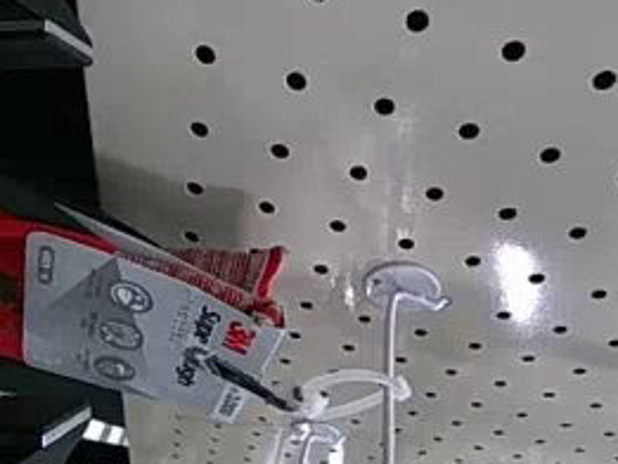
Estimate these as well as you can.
**Question:** Estimate how far from the lens the paper card at (136, 330) is. Give it in cm. Roughly is fine. Number only.
**Answer:** 18

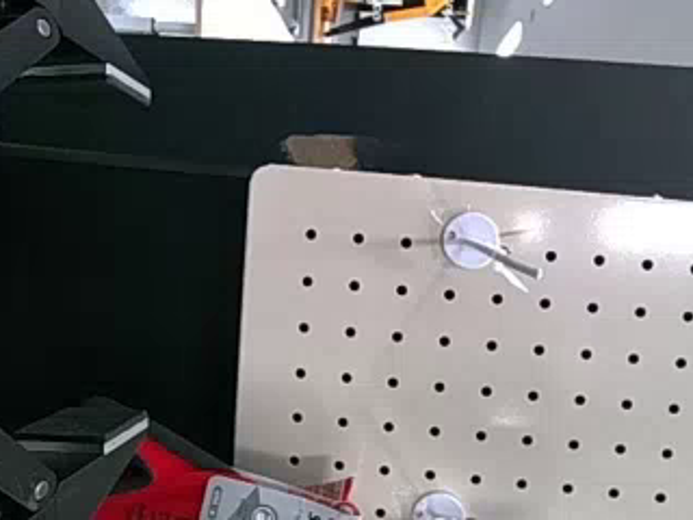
**Question:** Estimate how far from the lens the red gloves at (167, 488) is. Give it in cm. Roughly is fine. Number only.
**Answer:** 26

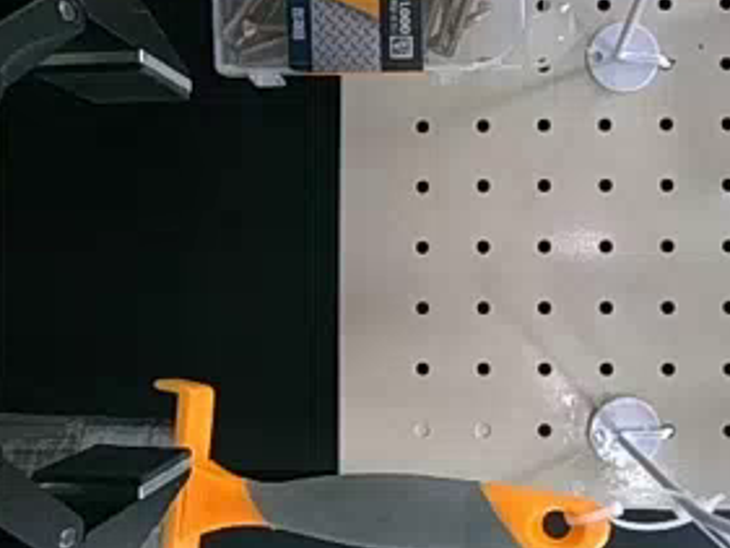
**Question:** Estimate how far from the lens the orange-and-grey handle at (383, 512) is. Give it in cm. Roughly is fine. Number only.
**Answer:** 18

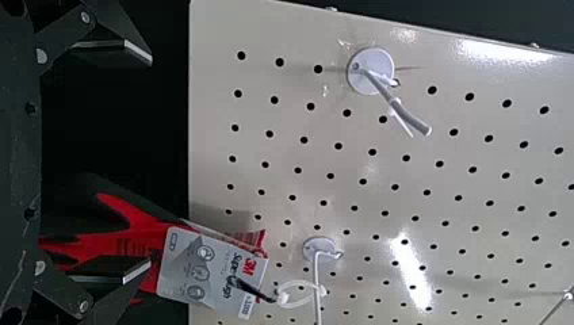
**Question:** Estimate how far from the lens the gloves at (125, 234) is. Give it in cm. Roughly is fine. Number only.
**Answer:** 24

